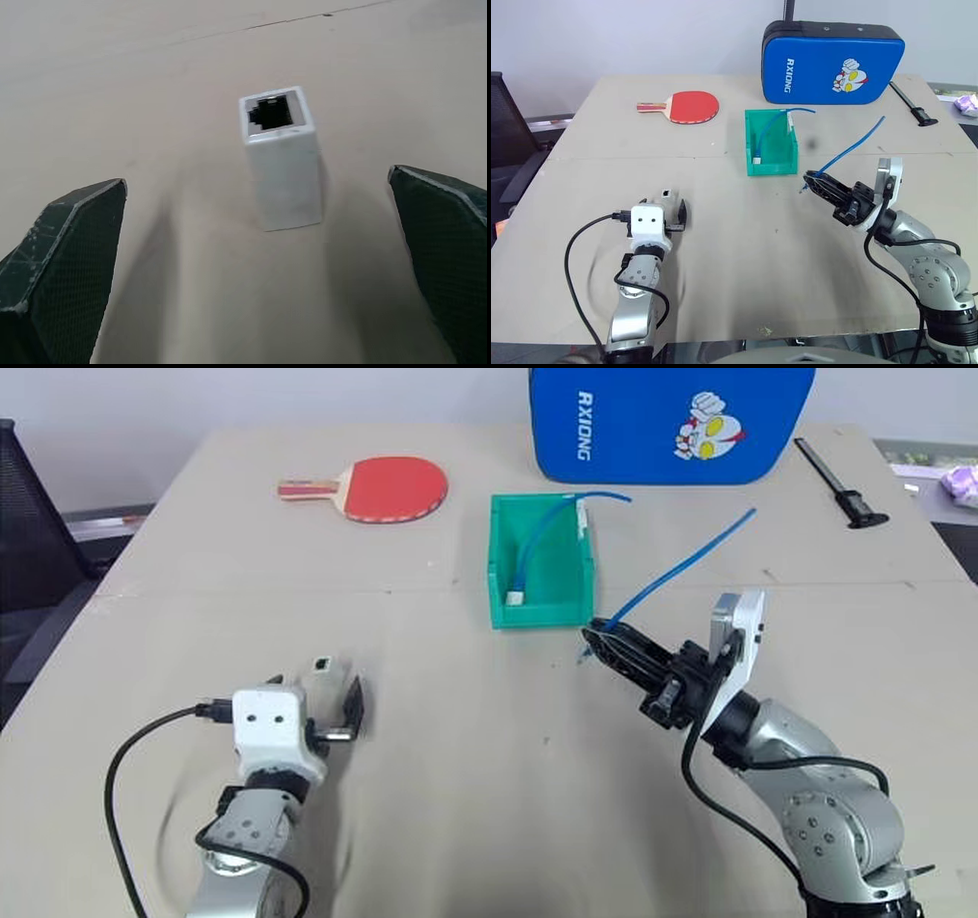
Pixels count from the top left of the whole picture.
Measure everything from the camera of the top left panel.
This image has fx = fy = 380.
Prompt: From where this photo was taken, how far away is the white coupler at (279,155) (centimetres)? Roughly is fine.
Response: Looks like 9 centimetres.

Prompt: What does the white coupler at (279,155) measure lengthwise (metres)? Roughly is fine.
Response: About 0.04 metres.

